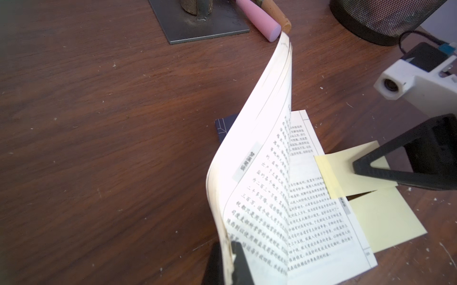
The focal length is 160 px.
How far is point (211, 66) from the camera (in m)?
0.234
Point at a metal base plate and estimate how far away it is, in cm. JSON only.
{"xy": [181, 27], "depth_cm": 25.3}
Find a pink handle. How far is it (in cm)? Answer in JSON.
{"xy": [260, 19], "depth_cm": 27.1}
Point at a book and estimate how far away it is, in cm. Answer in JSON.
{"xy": [297, 230], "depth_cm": 16.5}
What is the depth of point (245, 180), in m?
0.114
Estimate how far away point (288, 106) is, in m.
0.134
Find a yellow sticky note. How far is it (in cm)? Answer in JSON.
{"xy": [391, 225], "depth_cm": 18.5}
